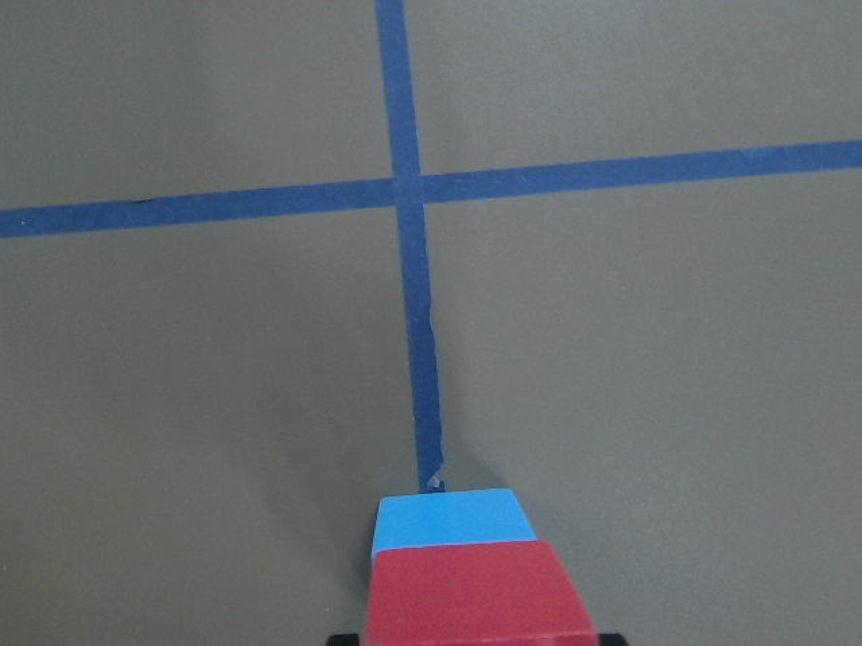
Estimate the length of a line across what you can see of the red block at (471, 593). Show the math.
Real size ≈ 4.9 cm
Opposite edges: (371, 593), (577, 593)
Apparent size = 577 - 371 = 206 px
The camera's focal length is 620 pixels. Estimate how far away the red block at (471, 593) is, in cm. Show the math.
Distance = focal length · real size / apparent size = 620 · 4.9 / 206 = 14.7 cm
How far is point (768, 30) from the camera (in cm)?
22.3
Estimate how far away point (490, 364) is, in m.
0.227
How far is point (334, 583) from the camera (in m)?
0.230
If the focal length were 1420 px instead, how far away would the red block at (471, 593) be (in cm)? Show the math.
Distance = focal length · real size / apparent size = 1420 · 4.9 / 206 = 33.8 cm
